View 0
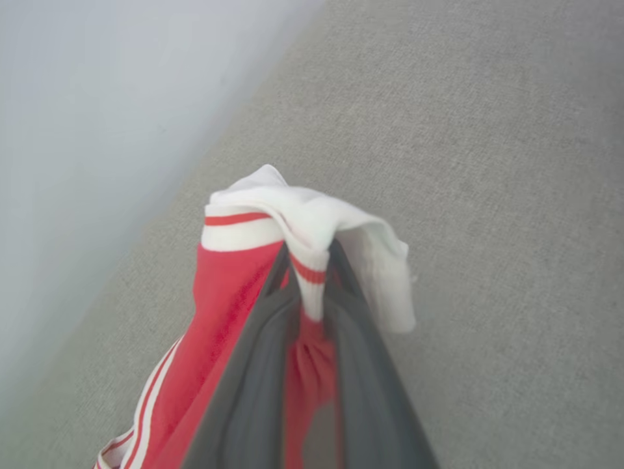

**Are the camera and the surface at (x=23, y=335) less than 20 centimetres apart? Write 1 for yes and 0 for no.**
0

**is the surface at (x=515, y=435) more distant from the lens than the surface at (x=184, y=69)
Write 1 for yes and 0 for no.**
0

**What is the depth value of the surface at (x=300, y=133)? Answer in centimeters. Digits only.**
30.6

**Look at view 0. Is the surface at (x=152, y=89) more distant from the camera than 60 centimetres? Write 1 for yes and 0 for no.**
0

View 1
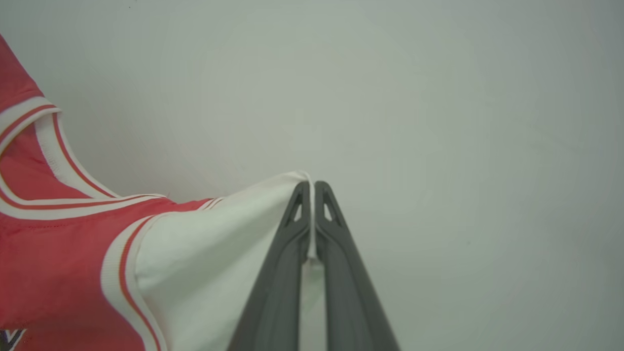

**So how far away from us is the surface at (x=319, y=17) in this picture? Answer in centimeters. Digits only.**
32.0

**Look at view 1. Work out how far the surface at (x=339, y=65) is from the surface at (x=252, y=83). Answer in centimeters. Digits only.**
12.5

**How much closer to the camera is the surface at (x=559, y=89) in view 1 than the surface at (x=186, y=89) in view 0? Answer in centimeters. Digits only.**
16.8

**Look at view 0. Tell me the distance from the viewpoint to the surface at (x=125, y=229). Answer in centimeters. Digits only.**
48.7

